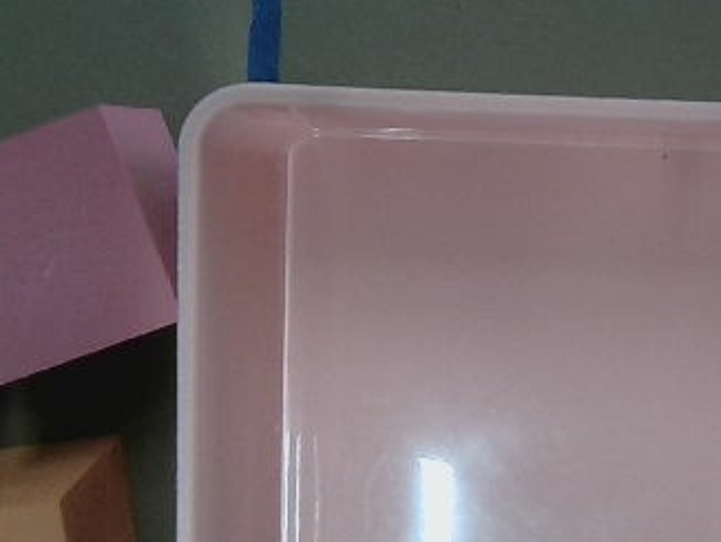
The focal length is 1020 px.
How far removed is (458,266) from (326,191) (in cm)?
4.8

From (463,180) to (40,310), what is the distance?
129 mm

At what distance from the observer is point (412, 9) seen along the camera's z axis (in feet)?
1.037

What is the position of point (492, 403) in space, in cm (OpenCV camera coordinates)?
(4.3, 4.3, 33.0)

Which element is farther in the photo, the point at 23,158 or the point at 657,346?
the point at 657,346

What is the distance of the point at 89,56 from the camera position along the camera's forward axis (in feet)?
1.062

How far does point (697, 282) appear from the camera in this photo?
1.050 ft

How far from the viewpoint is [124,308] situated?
0.896 feet

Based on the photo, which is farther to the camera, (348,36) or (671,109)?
(348,36)

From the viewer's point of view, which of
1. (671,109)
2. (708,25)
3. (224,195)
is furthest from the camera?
(708,25)

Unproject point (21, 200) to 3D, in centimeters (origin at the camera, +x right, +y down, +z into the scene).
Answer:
(-8.5, -1.8, 27.0)

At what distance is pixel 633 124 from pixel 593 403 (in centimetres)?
12.4

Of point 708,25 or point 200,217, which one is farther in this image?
point 708,25

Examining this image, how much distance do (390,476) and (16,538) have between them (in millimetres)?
112

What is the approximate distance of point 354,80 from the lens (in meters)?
0.320

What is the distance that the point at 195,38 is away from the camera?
12.64 inches

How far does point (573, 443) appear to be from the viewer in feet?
1.082

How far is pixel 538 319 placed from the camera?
32.5 cm

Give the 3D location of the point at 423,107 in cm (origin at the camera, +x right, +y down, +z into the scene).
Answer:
(1.4, -3.6, 22.2)

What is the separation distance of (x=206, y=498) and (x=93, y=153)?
91 mm

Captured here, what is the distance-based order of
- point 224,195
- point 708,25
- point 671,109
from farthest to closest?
point 708,25, point 224,195, point 671,109

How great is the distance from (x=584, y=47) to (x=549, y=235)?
6.0cm

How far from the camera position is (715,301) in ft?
1.052
